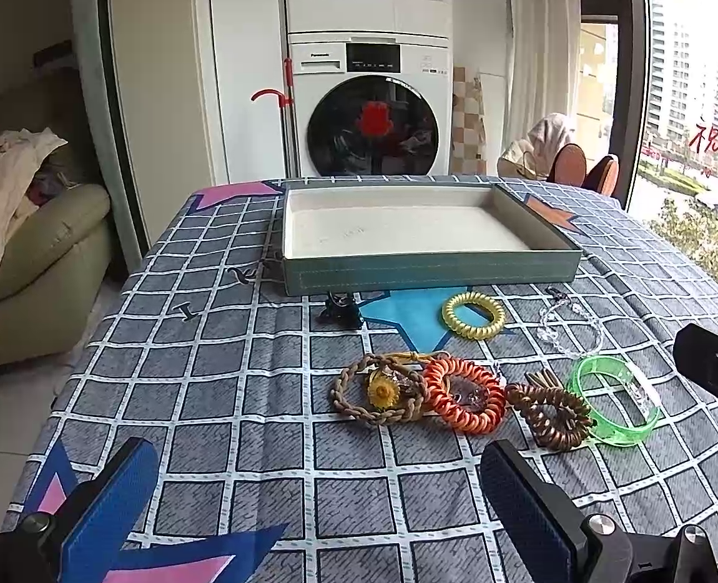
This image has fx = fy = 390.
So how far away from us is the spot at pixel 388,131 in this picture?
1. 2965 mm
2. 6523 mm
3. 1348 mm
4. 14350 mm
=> 3
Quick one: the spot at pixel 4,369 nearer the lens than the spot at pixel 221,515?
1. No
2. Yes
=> 1
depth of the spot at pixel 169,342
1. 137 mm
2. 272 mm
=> 2
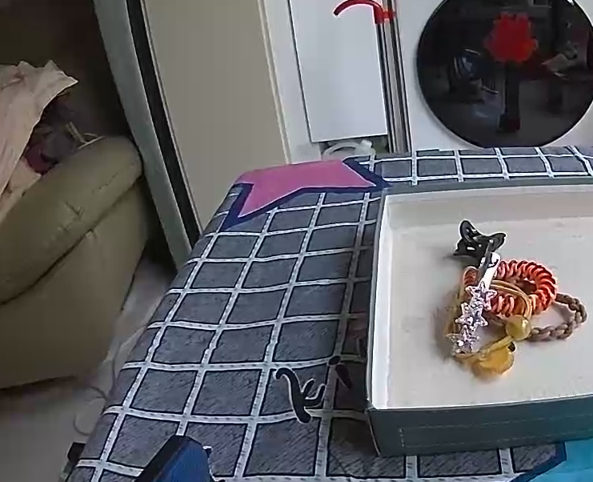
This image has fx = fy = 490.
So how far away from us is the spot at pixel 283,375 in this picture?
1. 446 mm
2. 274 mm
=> 2
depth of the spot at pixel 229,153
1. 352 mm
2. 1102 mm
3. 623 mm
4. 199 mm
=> 2
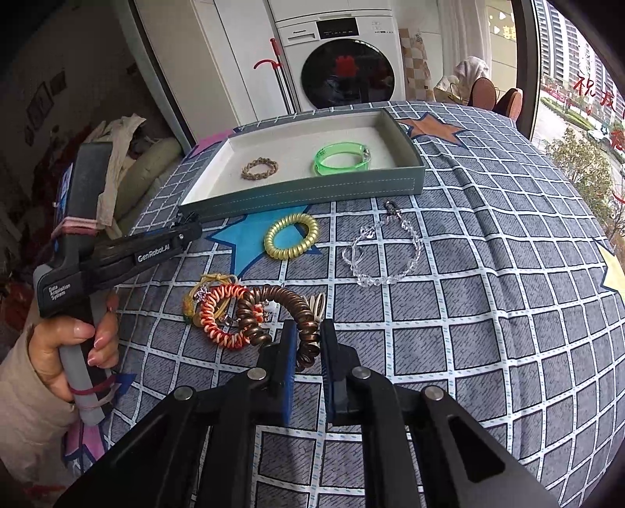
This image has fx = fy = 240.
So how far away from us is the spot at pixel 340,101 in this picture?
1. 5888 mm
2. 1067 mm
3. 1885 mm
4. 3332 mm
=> 2
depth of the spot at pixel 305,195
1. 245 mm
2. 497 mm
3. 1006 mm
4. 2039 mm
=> 1
